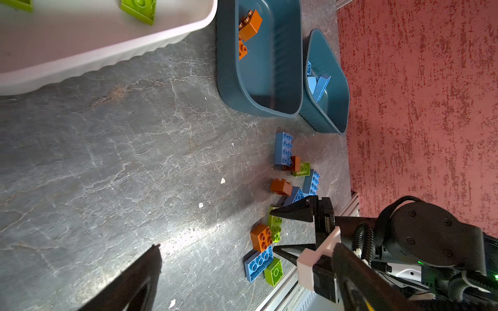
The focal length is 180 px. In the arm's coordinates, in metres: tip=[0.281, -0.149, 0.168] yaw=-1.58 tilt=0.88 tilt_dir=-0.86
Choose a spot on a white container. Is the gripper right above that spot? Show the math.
White container: pixel (61, 41)
Going straight down, the gripper lands at: (155, 207)
Error right in the picture ≈ -0.085 m
Error up in the picture ≈ 0.152 m
Picture right, in the arm's axes = (cos(yaw), sin(yaw)) = (cos(-1.58), sin(-1.58)) = (-0.009, -1.000)
Picture up, in the arm's axes = (-sin(yaw), cos(yaw)) = (1.000, -0.009)
Move = error right · picture right + error up · picture up = -0.085 · (-0.009, -1.000) + 0.152 · (1.000, -0.009) = (0.153, 0.084) m
Target = tip + move = (0.281, -0.149) + (0.153, 0.084) = (0.434, -0.065) m
Distance to move = √(0.153² + 0.084²) = 0.175 m
Lined up (within 0.02 m)? 0.175 ≥ 0.02, so no
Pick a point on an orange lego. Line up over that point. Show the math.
Orange lego: pixel (261, 239)
Going straight down, the gripper lands at: (155, 207)
Error right in the picture ≈ 0.168 m
Error up in the picture ≈ -0.072 m
Picture right, in the arm's axes = (cos(yaw), sin(yaw)) = (cos(-1.58), sin(-1.58)) = (-0.009, -1.000)
Picture up, in the arm's axes = (-sin(yaw), cos(yaw)) = (1.000, -0.009)
Move = error right · picture right + error up · picture up = 0.168 · (-0.009, -1.000) + (-0.072) · (1.000, -0.009) = (-0.074, -0.167) m
Target = tip + move = (0.281, -0.149) + (-0.074, -0.167) = (0.207, -0.316) m
Distance to move = √((-0.074)² + (-0.167)²) = 0.183 m
Lined up before moving (within 0.02 m)? 0.183 ≥ 0.02, so no
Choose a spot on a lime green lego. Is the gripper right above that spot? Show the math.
Lime green lego: pixel (274, 272)
Going straight down, the gripper lands at: (155, 207)
Error right in the picture ≈ 0.205 m
Error up in the picture ≈ -0.140 m
Picture right, in the arm's axes = (cos(yaw), sin(yaw)) = (cos(-1.58), sin(-1.58)) = (-0.009, -1.000)
Picture up, in the arm's axes = (-sin(yaw), cos(yaw)) = (1.000, -0.009)
Move = error right · picture right + error up · picture up = 0.205 · (-0.009, -1.000) + (-0.140) · (1.000, -0.009) = (-0.142, -0.204) m
Target = tip + move = (0.281, -0.149) + (-0.142, -0.204) = (0.139, -0.353) m
Distance to move = √((-0.142)² + (-0.204)²) = 0.249 m
Lined up (within 0.02 m)? 0.249 ≥ 0.02, so no
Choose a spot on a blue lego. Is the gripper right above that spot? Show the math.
Blue lego: pixel (260, 260)
Going straight down, the gripper lands at: (155, 207)
Error right in the picture ≈ 0.182 m
Error up in the picture ≈ -0.117 m
Picture right, in the arm's axes = (cos(yaw), sin(yaw)) = (cos(-1.58), sin(-1.58)) = (-0.009, -1.000)
Picture up, in the arm's axes = (-sin(yaw), cos(yaw)) = (1.000, -0.009)
Move = error right · picture right + error up · picture up = 0.182 · (-0.009, -1.000) + (-0.117) · (1.000, -0.009) = (-0.119, -0.181) m
Target = tip + move = (0.281, -0.149) + (-0.119, -0.181) = (0.162, -0.330) m
Distance to move = √((-0.119)² + (-0.181)²) = 0.217 m
Lined up (within 0.02 m)? 0.217 ≥ 0.02, so no
